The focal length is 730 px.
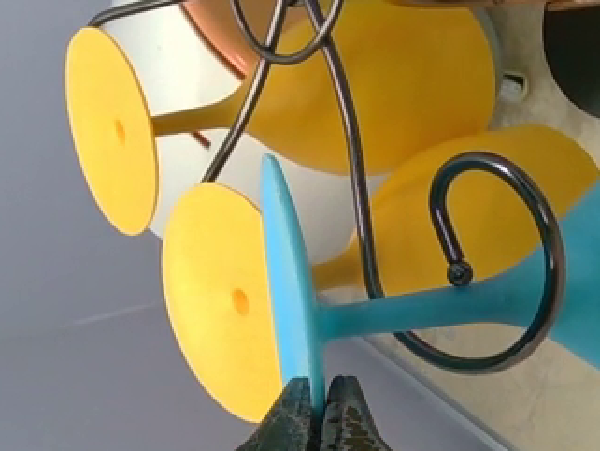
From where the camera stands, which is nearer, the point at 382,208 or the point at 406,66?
the point at 382,208

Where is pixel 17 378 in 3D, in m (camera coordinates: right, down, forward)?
(-0.260, 0.142, 0.689)

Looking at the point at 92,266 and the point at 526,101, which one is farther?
the point at 92,266

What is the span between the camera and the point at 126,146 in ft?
0.900

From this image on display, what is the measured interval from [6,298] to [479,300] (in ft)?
2.155

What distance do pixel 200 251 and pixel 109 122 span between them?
7.5cm

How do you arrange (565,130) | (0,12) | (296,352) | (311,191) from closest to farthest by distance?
(296,352) → (311,191) → (565,130) → (0,12)

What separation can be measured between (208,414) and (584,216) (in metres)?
0.563

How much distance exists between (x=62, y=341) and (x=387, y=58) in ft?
1.819

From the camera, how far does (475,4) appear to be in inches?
11.70

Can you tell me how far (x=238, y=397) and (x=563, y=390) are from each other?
1.270 ft

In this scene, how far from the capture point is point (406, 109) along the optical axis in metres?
0.307

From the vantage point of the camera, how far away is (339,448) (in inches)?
3.96

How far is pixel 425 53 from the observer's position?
311mm

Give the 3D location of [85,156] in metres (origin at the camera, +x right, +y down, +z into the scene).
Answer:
(-0.086, -0.027, 0.303)

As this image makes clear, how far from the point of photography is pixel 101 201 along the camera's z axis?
29.8 cm

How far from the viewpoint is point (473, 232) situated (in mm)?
268

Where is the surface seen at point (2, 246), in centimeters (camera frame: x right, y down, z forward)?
(-27.5, 2.0, 70.1)

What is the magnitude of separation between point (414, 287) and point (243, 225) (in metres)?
0.077

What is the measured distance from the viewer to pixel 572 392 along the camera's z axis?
1.747ft

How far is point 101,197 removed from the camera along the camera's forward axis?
0.297m

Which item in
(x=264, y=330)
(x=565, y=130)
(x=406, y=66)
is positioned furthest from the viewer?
(x=565, y=130)
